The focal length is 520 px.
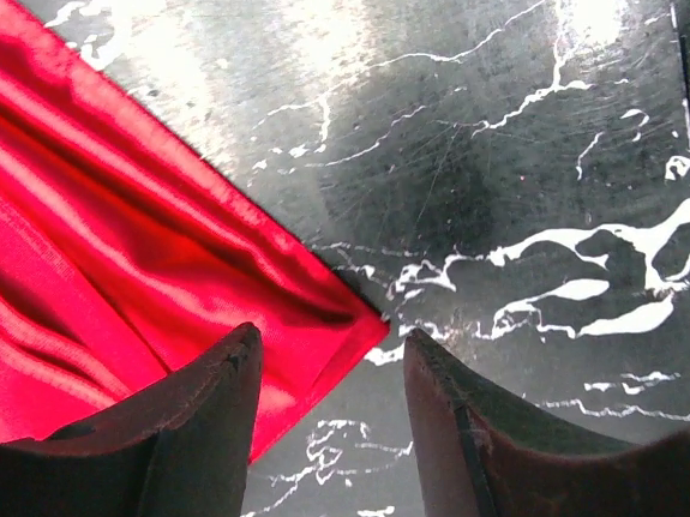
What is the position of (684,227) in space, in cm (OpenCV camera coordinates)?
(9.6, -0.9, 14.7)

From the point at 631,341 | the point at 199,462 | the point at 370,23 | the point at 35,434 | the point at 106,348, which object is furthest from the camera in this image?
the point at 35,434

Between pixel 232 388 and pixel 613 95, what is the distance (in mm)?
121

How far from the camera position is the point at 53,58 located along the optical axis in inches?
6.32

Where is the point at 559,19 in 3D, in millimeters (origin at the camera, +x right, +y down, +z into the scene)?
(55, -61, 133)

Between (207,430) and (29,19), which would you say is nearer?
(207,430)

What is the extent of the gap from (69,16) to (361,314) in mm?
130

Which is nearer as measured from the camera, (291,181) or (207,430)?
(207,430)

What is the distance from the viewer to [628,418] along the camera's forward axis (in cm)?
17.4

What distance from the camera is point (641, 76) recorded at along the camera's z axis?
13.4 centimetres

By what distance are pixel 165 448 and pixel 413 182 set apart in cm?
11.1

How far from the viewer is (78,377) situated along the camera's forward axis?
20.4 centimetres

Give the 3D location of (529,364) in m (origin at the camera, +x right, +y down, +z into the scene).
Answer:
(0.062, 0.035, 0.173)

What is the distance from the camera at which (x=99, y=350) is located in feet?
0.648

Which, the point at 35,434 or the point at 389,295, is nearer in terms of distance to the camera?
the point at 389,295

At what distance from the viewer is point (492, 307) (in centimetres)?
16.8

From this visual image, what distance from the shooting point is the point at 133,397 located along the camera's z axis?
0.092 metres

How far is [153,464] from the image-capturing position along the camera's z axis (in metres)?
0.062

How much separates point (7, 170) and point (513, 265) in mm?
166

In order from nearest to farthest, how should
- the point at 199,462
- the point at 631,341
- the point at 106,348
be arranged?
1. the point at 199,462
2. the point at 631,341
3. the point at 106,348

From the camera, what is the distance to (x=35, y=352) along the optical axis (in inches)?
8.01

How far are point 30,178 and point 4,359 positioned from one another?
0.086 meters

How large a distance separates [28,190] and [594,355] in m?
0.195
